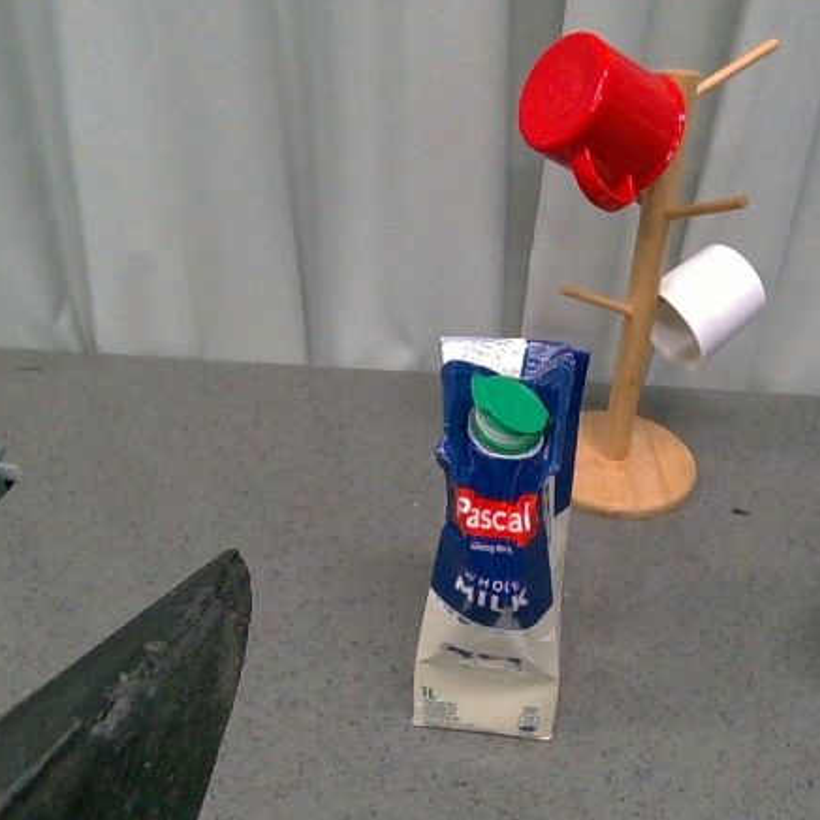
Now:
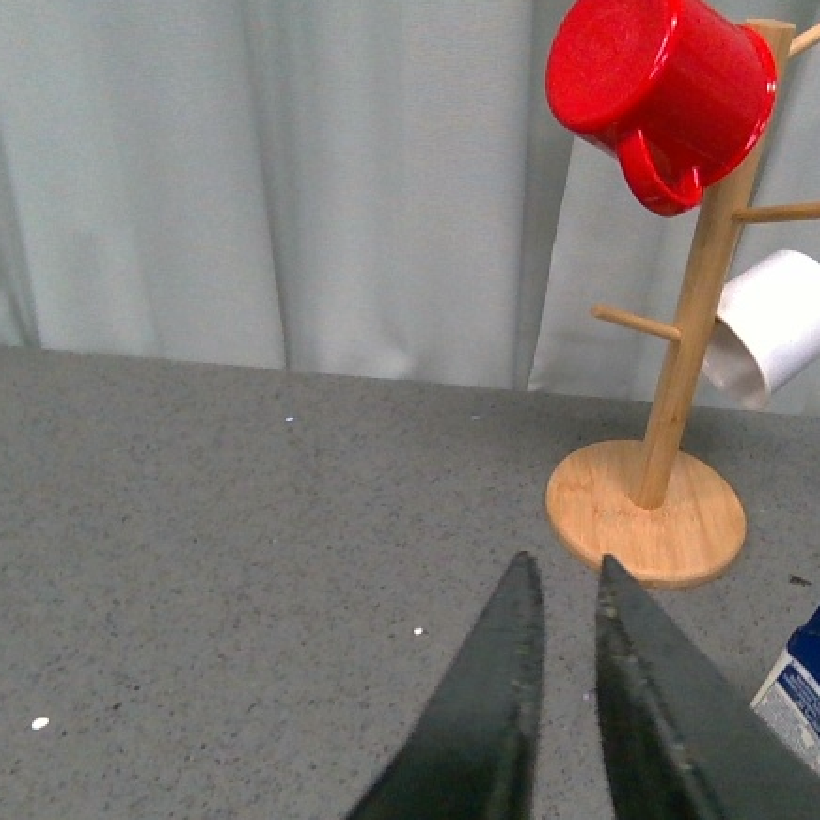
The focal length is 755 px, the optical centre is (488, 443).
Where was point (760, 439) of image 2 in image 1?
[711, 410]
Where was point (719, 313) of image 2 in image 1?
[661, 292]
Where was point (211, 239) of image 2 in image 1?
[247, 254]
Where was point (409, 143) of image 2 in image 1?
[411, 171]
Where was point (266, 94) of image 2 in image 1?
[294, 135]
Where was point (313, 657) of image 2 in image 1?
[348, 571]
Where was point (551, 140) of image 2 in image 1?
[527, 166]
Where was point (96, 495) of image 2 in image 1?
[160, 461]
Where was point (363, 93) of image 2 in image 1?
[374, 131]
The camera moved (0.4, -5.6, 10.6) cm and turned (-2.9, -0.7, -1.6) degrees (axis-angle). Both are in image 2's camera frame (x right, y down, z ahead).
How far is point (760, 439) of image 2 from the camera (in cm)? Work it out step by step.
In image 1: (711, 410)
Lens distortion: small
Corrected for the turn = (711, 410) rotated by (2.9, 0.7, 1.6) degrees = (723, 378)
Parallax in y = 378 - 439 = -61 px
Pixels from centre = 378 - 443 = -65 px
Depth = (focal length × move down - pixels from centre × move ahead) / parallax = (755 × (-5.6) - (-65) × 10.6) / (-61) = (-4228 - (-689)) / (-61) = -3539 / (-61) = 58.0 cm
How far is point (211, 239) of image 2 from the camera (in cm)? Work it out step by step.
In image 1: (247, 254)
Lens distortion: small
Corrected for the turn = (247, 254) rotated by (2.9, 0.7, 1.6) degrees = (260, 207)
Parallax in x = 260 - 211 = 49 px
Pixels from centre = 260 - 488 = -228 px
Depth = (focal length × move right - pixels from centre × move ahead) / parallax = (755 × 0.4 - (-228) × 10.6) / 49 = (302 - (-2416.8)) / 49 = 2718.8 / 49 = 55.5 cm
